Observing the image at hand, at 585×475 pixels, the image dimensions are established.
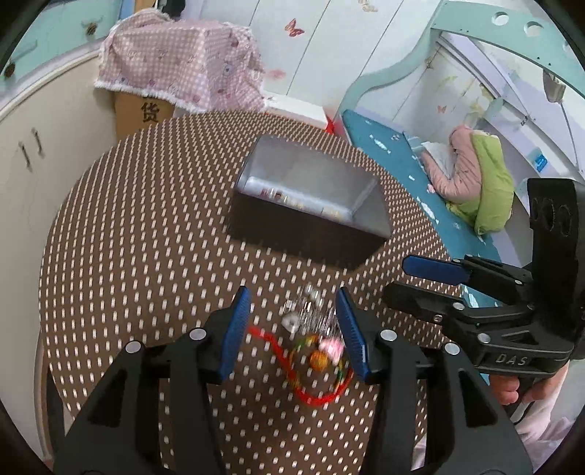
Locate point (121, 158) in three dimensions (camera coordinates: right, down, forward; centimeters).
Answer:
(-23.2, -10.4, 22.4)

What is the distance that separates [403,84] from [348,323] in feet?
5.642

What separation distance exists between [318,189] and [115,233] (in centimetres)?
23.7

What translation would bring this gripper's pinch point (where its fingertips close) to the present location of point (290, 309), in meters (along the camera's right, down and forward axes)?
(-0.002, 0.031, 0.062)

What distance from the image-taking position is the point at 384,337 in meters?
0.072

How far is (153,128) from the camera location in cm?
27.7

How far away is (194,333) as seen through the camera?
0.075 metres

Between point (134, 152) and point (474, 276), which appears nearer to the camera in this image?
point (474, 276)

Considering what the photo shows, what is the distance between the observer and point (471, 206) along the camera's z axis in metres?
0.976

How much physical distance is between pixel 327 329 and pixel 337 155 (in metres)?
0.303

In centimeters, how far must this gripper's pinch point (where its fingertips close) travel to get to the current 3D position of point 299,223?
7.1

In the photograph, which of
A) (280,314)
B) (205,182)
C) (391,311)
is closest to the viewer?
(280,314)

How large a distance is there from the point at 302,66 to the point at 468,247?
4.886 ft

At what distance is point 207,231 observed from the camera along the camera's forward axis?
211 millimetres

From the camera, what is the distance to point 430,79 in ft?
3.574

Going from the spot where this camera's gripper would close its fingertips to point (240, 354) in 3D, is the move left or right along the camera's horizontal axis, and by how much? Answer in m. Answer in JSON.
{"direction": "left", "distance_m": 0.041}

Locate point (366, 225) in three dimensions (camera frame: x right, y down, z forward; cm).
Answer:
(8.3, -1.0, 24.4)

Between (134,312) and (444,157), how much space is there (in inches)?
62.23

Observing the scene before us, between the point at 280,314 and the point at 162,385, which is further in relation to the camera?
the point at 280,314

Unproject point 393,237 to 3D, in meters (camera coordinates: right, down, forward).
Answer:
(0.144, 0.004, 0.297)

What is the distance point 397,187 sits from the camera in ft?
1.287

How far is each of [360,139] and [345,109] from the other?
1.383 ft

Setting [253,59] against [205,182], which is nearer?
[205,182]

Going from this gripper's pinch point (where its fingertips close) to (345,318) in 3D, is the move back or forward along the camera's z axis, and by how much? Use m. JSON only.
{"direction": "back", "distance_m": 0.036}

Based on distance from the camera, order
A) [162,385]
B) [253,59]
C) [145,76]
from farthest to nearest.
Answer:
[253,59] > [145,76] > [162,385]

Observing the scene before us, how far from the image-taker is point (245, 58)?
0.879 m

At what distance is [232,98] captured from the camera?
103.8 centimetres
